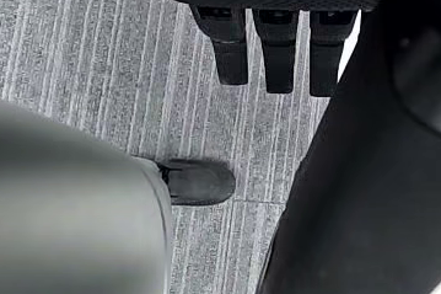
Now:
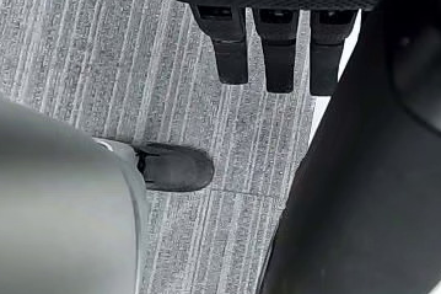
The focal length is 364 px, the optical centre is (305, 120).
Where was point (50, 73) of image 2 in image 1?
[73, 97]
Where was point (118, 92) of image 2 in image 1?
[138, 112]
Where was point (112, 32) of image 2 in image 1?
[129, 54]
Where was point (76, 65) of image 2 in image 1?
[97, 89]
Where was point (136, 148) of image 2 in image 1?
[159, 164]
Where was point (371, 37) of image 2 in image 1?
on the gripper
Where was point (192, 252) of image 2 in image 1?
[219, 264]
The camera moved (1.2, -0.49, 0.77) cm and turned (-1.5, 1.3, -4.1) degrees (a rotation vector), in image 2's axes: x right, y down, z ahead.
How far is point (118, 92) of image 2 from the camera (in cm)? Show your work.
Match in image 1: (138, 112)
Lens distortion: small
Without the rotation = (138, 112) rotated by (1.5, -1.3, 4.1) degrees = (129, 90)
Parallax in x = 129 - 118 = 11 px
Pixels from centre = 129 - 305 = -176 px
Depth = (focal length * move right - pixels from centre * move ahead) / parallax = (364 * 1.2 - (-176) * 0.77) / 11 = (436.8 - (-135.52)) / 11 = 572.32 / 11 = 52.0 cm
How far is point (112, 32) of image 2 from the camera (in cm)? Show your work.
Match in image 1: (129, 54)
Lens distortion: small
Without the rotation = (129, 54) rotated by (1.5, -1.3, 4.1) degrees = (123, 30)
Parallax in x = 123 - 112 = 11 px
Pixels from centre = 123 - 305 = -182 px
Depth = (focal length * move right - pixels from centre * move ahead) / parallax = (364 * 1.2 - (-182) * 0.77) / 11 = (436.8 - (-140.14)) / 11 = 576.94 / 11 = 52.4 cm
